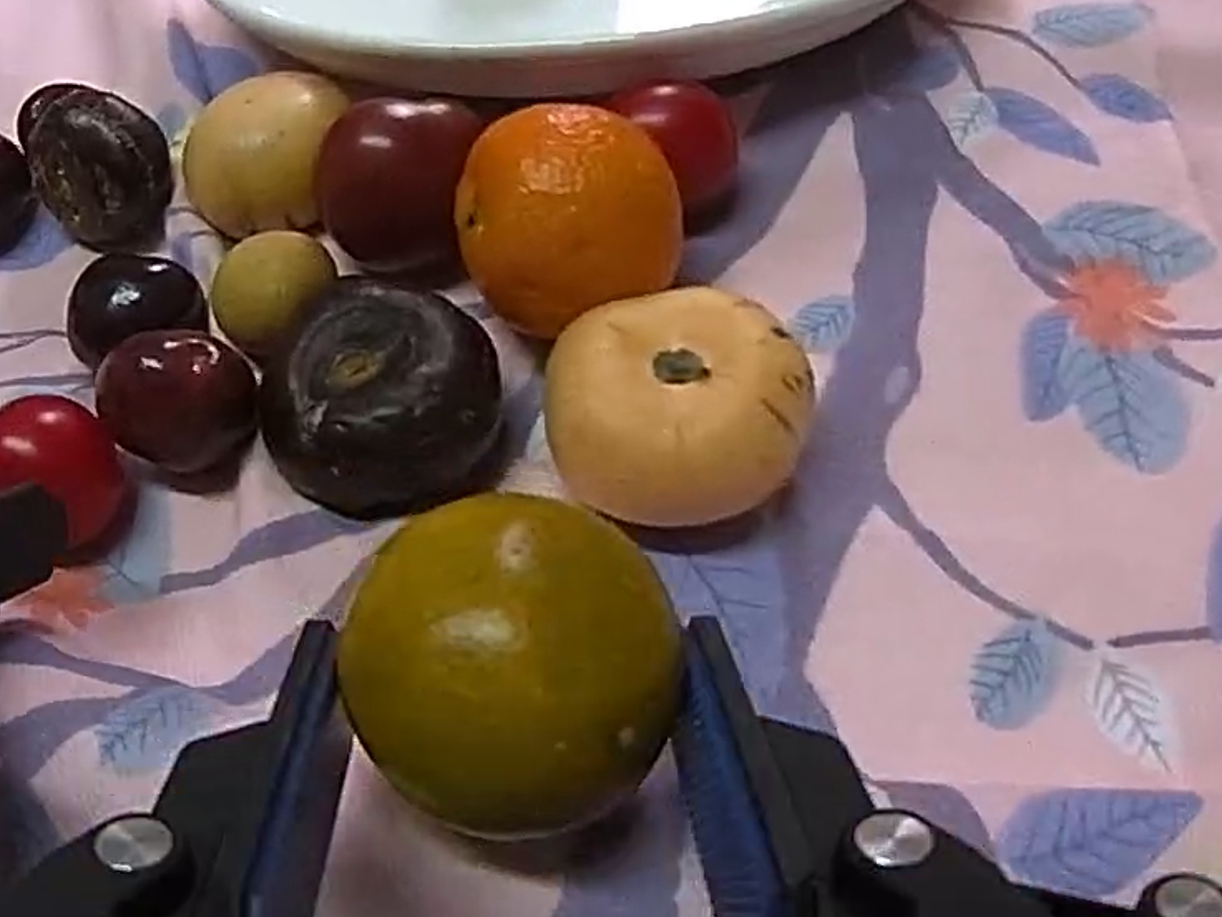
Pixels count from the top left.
(1) How wide should I open the fingers to get around the pale yellow fruit located at 683,396? A rough figure will do.
Solution: Probably around 45 mm.
(2) Not the length, the width: how wide is the yellow-orange round fruit located at 563,193? A rough figure will do.
Solution: About 41 mm across.
